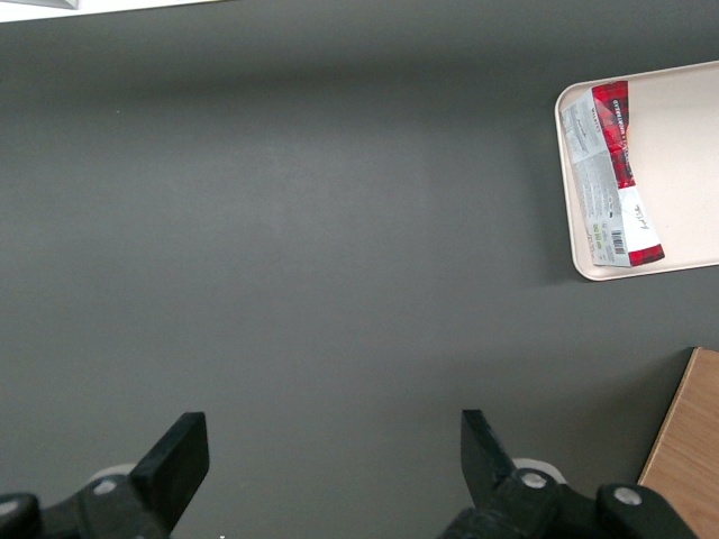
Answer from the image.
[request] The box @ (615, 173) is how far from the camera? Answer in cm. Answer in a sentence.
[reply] The box @ (615, 173) has a depth from the camera of 49.8 cm.
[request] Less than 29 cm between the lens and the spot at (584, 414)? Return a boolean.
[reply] False
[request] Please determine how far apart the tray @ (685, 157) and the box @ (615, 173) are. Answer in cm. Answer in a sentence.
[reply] The distance separating the tray @ (685, 157) and the box @ (615, 173) is roughly 17.0 cm.
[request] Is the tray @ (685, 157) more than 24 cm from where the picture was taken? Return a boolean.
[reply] True
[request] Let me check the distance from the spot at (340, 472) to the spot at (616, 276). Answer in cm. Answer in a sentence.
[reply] The distance from the spot at (340, 472) to the spot at (616, 276) is 47.8 cm.
